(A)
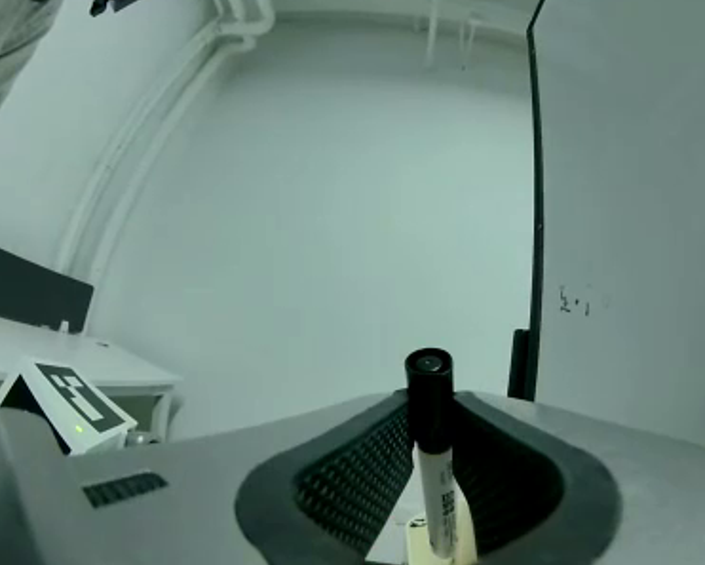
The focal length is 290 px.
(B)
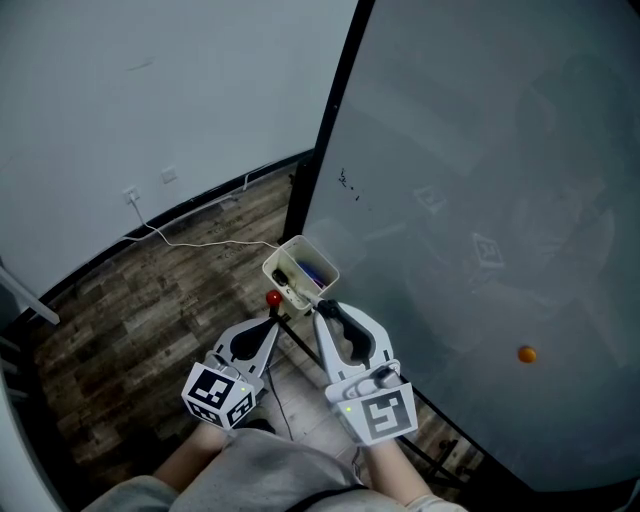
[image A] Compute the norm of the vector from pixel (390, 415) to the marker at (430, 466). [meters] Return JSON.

{"value_m": 0.04}

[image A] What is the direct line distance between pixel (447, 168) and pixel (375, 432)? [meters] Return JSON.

{"value_m": 1.53}

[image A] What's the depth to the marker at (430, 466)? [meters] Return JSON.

{"value_m": 0.11}

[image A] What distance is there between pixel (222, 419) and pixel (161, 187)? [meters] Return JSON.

{"value_m": 1.39}

